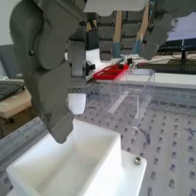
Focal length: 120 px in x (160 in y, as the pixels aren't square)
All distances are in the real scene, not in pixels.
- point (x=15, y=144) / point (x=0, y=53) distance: 41.9 inches
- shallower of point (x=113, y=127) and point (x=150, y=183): Point (x=150, y=183)
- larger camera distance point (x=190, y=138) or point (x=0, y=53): Point (x=0, y=53)
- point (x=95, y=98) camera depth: 18.7 inches
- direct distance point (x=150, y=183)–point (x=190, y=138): 4.9 inches
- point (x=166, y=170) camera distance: 7.4 inches
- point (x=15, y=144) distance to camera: 12.0 inches
